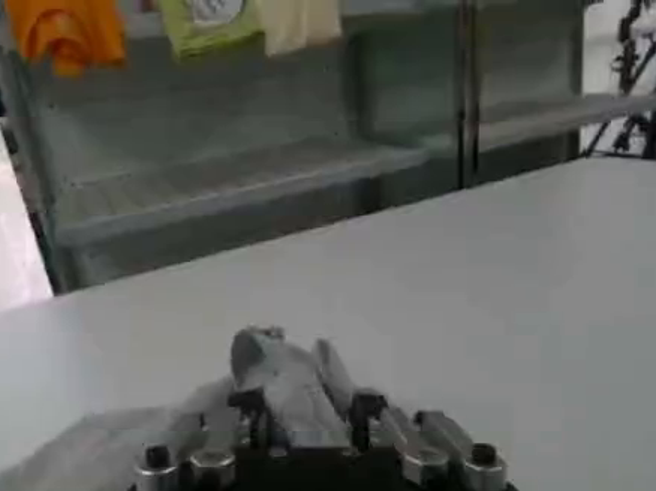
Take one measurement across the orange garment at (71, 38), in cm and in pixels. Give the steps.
Actual size ≈ 18.3 cm
Edges: (15, 38), (123, 38)
Apparent size = 123 − 15 = 108 px
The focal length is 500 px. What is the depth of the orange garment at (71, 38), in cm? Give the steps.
Distance = focal length × actual size / apparent size = 500 × 18.3 / 108 = 84.7 cm
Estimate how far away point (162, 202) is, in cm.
107.0
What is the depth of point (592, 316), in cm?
33.9
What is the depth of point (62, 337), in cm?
41.2
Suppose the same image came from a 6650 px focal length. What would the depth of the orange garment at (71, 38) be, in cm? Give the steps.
Distance = focal length × actual size / apparent size = 6650 × 18.3 / 108 = 1126.8 cm
